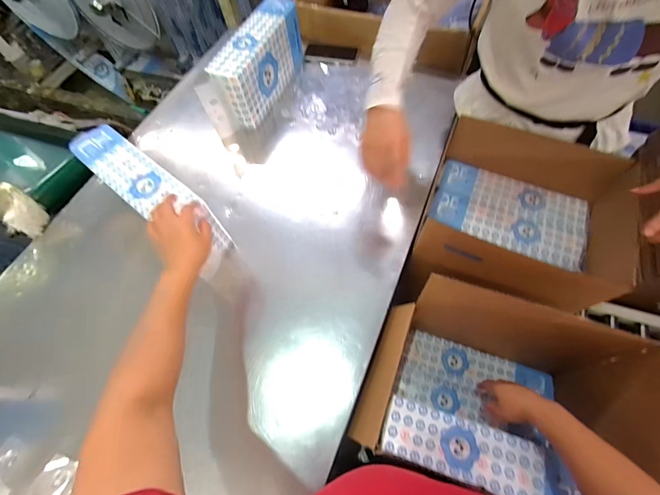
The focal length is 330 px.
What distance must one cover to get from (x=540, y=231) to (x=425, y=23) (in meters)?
0.472

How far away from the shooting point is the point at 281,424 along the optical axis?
0.561 meters

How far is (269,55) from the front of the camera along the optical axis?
0.833 metres

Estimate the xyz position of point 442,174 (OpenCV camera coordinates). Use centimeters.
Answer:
(26.5, -17.1, 75.7)

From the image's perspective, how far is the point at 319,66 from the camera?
0.969 metres

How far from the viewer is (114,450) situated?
0.299m

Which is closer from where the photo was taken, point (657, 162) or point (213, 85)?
point (213, 85)

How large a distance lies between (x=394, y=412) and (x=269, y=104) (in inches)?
31.95

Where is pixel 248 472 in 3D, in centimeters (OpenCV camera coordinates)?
(-13.3, 36.9, 54.6)

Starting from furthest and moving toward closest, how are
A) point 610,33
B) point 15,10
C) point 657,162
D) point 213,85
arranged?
point 15,10 > point 657,162 > point 213,85 > point 610,33

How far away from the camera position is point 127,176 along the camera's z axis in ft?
2.087

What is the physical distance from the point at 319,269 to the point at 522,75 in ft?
1.746

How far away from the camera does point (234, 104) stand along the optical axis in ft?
2.687

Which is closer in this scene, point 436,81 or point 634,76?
point 634,76

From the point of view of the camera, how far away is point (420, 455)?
511 millimetres

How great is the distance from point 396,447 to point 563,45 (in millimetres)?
688

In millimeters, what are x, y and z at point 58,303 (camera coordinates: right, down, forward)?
(-677, 141, 846)

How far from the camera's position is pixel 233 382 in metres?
0.606

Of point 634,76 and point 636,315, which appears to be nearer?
point 634,76

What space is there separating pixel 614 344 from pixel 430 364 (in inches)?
13.10

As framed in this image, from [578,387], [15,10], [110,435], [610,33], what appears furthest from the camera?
[15,10]

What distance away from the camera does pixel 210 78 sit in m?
0.779

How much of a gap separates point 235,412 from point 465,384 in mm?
477
